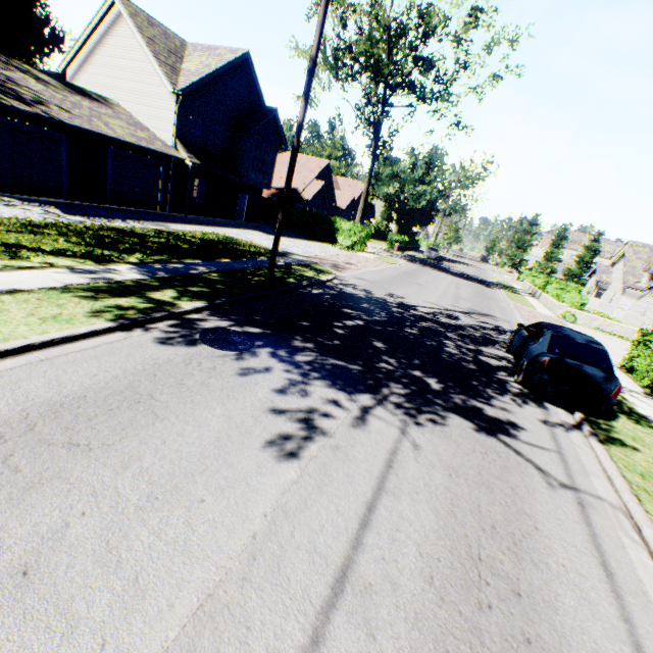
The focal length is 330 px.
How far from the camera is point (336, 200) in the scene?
4288cm

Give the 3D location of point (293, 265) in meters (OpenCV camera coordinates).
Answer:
(-1.57, -2.87, 15.46)

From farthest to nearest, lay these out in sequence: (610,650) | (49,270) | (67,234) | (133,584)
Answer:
1. (67,234)
2. (49,270)
3. (610,650)
4. (133,584)

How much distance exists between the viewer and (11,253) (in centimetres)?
813

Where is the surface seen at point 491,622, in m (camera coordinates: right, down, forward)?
(1.50, 2.69, 2.97)

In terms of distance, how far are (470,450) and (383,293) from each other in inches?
418

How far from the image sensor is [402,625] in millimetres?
2754

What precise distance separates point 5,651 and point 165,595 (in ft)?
2.98

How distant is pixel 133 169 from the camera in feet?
61.4

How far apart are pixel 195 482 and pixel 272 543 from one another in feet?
3.47

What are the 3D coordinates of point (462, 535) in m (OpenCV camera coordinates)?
(1.58, 2.41, 3.78)

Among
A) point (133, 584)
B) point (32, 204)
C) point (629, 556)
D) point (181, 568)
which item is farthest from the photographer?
point (32, 204)

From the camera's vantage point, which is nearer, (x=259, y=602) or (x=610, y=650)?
(x=259, y=602)

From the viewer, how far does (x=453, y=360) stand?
923 cm

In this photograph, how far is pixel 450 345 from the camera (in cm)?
1052

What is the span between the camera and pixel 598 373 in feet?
24.4

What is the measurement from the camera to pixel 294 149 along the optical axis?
32.1 ft

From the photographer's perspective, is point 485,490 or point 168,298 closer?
point 485,490

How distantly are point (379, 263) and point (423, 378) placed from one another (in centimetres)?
1884

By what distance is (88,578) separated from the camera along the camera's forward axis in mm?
2504

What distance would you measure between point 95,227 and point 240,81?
1727 centimetres

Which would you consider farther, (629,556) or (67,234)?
(67,234)

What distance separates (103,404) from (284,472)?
2506 mm
